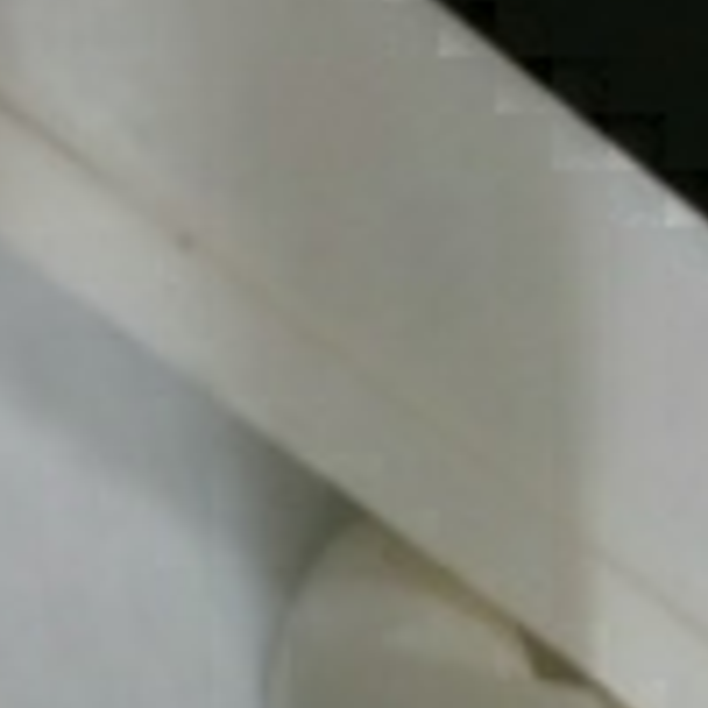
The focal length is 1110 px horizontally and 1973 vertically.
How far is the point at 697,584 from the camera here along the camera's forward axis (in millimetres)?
110

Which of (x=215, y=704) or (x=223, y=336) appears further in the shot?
(x=215, y=704)

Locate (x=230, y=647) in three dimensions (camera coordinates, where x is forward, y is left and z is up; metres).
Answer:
(0.134, 0.015, -0.020)

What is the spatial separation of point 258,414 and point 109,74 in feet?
0.071

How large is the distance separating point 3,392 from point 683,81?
8.2cm

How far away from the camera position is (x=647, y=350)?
0.107 m

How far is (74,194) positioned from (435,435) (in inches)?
1.40

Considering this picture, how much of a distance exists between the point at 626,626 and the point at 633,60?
0.041m

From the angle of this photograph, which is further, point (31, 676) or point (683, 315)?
point (31, 676)

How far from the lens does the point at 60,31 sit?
0.102 m

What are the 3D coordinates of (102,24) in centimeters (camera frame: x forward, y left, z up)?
(10.2, 2.2, 1.6)

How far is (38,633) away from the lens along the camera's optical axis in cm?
13.3

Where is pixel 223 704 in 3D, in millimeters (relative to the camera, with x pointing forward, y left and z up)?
(135, 16, -24)

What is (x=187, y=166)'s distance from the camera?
0.103 meters

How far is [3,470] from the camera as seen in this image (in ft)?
0.430

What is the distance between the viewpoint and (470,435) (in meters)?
0.107

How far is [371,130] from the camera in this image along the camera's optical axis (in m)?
0.104

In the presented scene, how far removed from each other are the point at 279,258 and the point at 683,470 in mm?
41

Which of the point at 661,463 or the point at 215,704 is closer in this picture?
the point at 661,463

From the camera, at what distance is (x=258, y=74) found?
10.3cm
